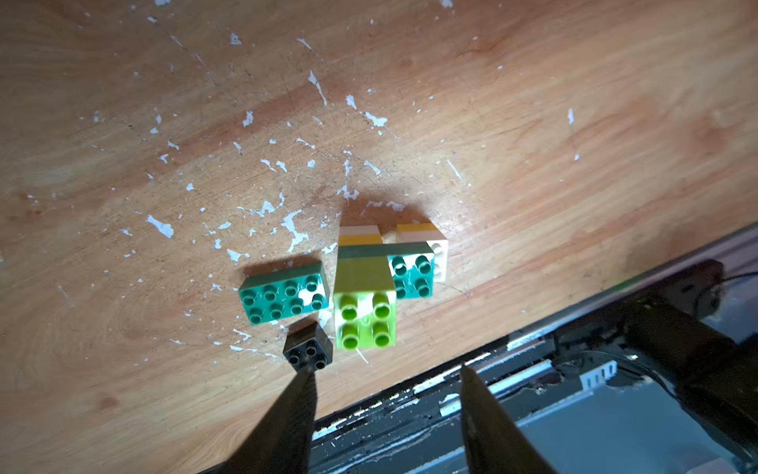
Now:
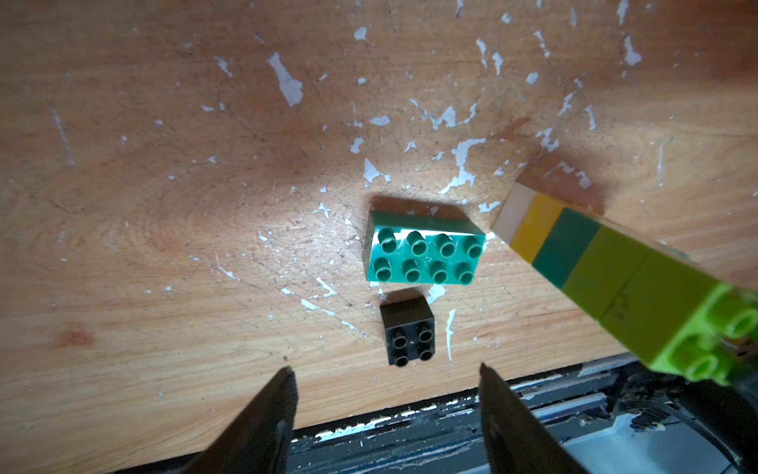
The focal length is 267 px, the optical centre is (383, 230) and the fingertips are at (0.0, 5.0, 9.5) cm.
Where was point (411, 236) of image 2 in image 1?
[264, 289]
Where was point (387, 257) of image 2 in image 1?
[256, 307]
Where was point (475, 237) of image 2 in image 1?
[310, 276]
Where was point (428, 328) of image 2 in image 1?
[312, 345]
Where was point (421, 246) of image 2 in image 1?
[269, 295]
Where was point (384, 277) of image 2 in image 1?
[256, 321]
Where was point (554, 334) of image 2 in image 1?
[451, 321]
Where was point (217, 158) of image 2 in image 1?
[143, 279]
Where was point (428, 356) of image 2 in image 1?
[320, 365]
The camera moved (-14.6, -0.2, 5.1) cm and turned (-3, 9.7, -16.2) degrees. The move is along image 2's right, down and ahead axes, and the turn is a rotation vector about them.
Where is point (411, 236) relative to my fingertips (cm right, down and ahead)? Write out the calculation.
In image 1: (264, 289)
Lens distortion: small
Without the rotation = (264, 289) rotated by (3, -9.7, 16.2) degrees = (195, 234)
Parallax in x = 195 − 411 = -216 px
Pixels from centre = 195 − 383 = -188 px
Depth = (focal length × move right − pixels from centre × move ahead) ÷ parallax = (267 × (-14.6) − (-188) × 5.1) ÷ (-216) = (-3898.2 − (-958.8)) ÷ (-216) = -2939.4 ÷ (-216) = 13.6 cm
Right of the camera = (x − centre x) × depth ÷ focal length = (411 − 383) × 13.6 ÷ 267 = 1.4 cm
Down from the camera = (y − centre y) × depth ÷ focal length = (236 − 230) × 13.6 ÷ 267 = 0.3 cm
From the fingertips = (right, down, depth) − fingertips = (1.4, 0.3, 13.6) − (0.0, 5.0, 9.5) = (1.4, -4.7, 4.1) cm
Between the fingers? no
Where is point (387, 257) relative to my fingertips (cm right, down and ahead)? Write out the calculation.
In image 1: (256, 307)
Lens distortion: small
Without the rotation = (256, 307) rotated by (3, -9.7, 16.2) degrees = (180, 251)
Parallax in x = 180 − 387 = -207 px
Pixels from centre = 180 − 383 = -203 px
Depth = (focal length × move right − pixels from centre × move ahead) ÷ parallax = (267 × (-14.6) − (-203) × 5.1) ÷ (-207) = (-3898.2 − (-1035.3)) ÷ (-207) = -2862.9 ÷ (-207) = 13.8 cm
Right of the camera = (x − centre x) × depth ÷ focal length = (387 − 383) × 13.8 ÷ 267 = 0.2 cm
Down from the camera = (y − centre y) × depth ÷ focal length = (257 − 230) × 13.8 ÷ 267 = 1.4 cm
From the fingertips = (right, down, depth) − fingertips = (0.2, 1.4, 13.8) − (0.0, 5.0, 9.5) = (0.2, -3.6, 4.3) cm
Between the fingers? no
